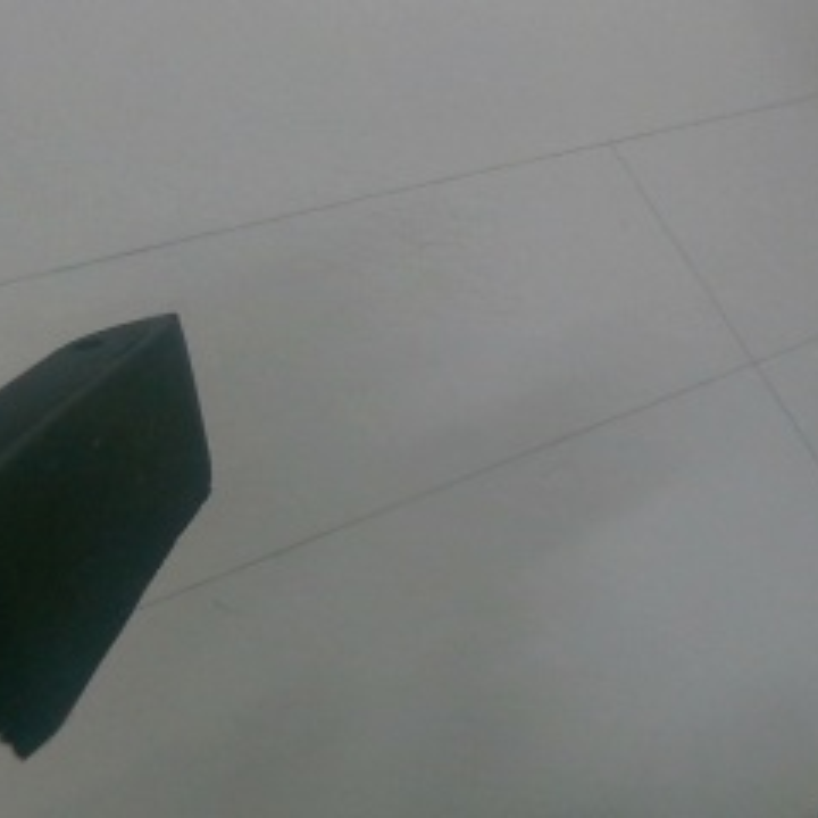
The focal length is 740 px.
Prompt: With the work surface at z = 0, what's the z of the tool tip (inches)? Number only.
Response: 3.4

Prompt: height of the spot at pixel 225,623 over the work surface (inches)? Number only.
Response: 0.0

